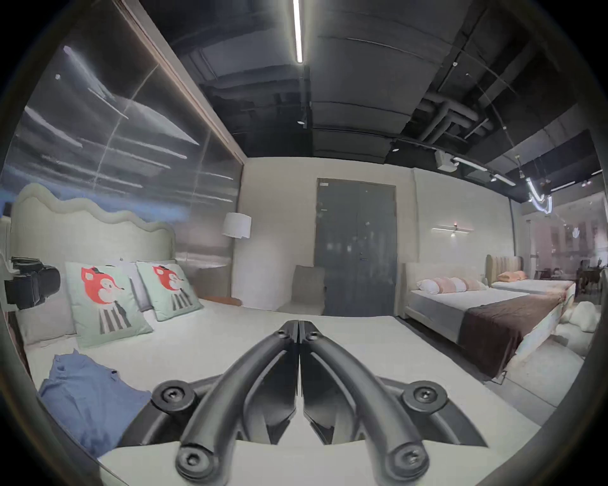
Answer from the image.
The distance from the camera to the spot at <204, 342> is 2.2 feet.
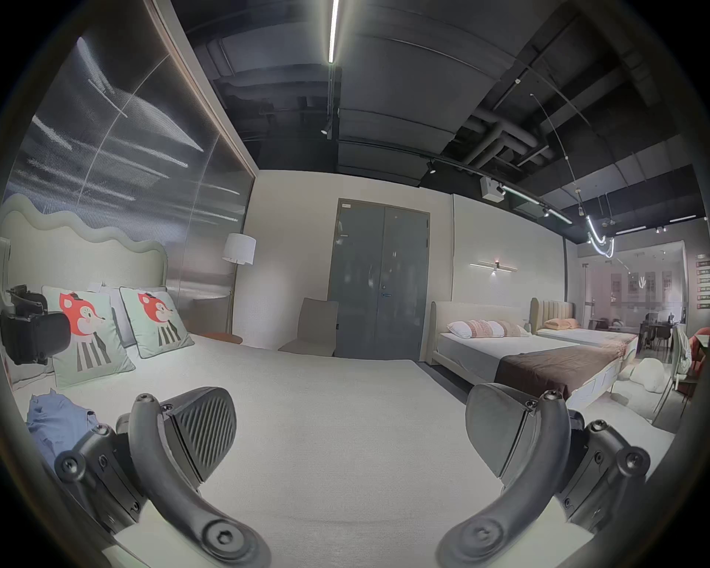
The distance from the camera to the spot at <326, 215> is 9.7 feet.
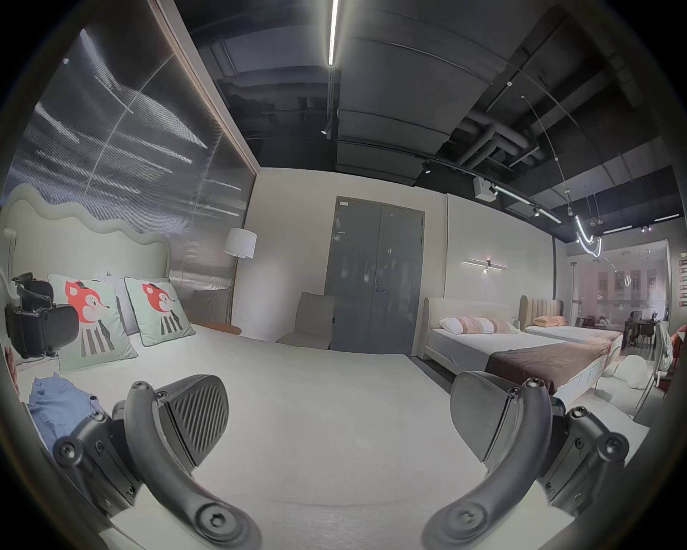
The distance from the camera to the spot at <297, 323> is 6.5 feet.
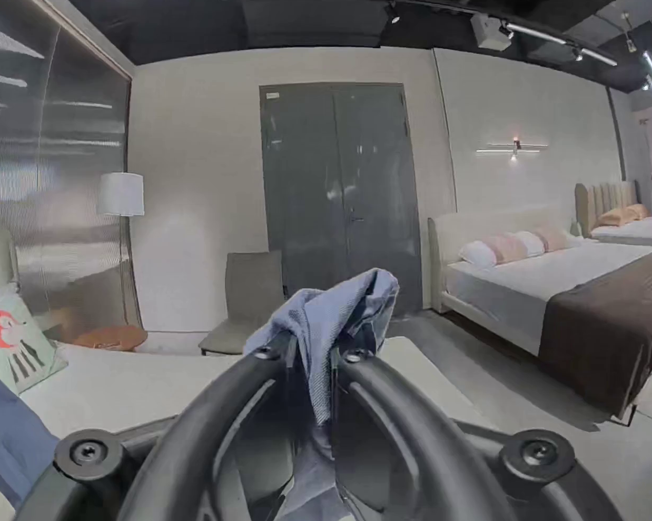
The distance from the camera to the spot at <536, 74> is 9.0 feet.
